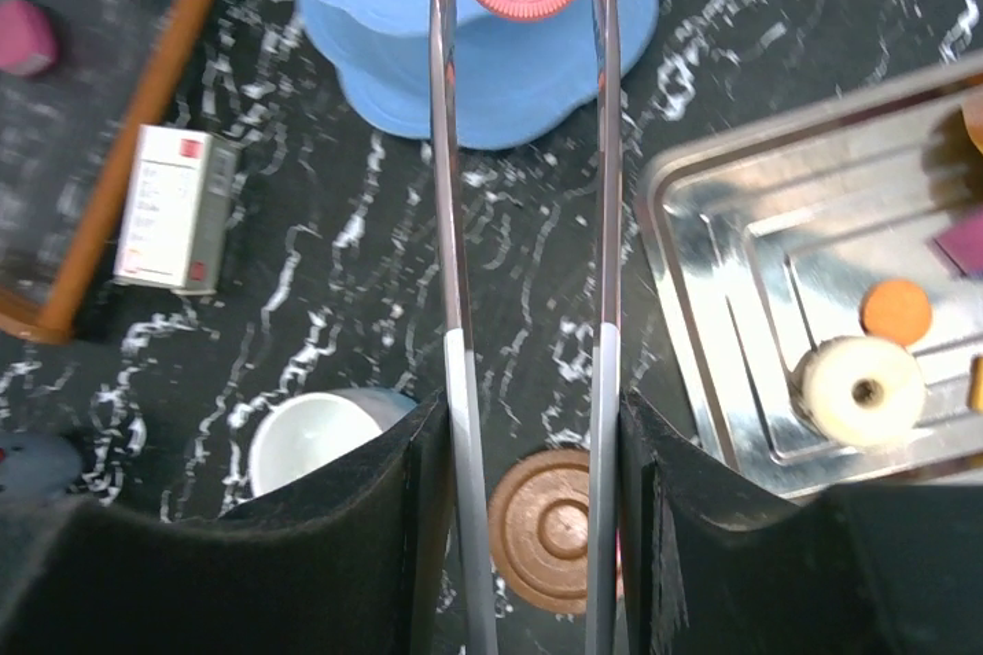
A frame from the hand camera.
Operator: If this photo were flipped top-to-bottom, on which side would the metal tray at pixel [794, 209] appear, left or right? Format: JSON
Robot: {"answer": "right"}
Operator: Suppose the picture is rotated 360 degrees. Which side of the gripper would the donut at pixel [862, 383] then be on, right or left? Format: JSON
Robot: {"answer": "right"}
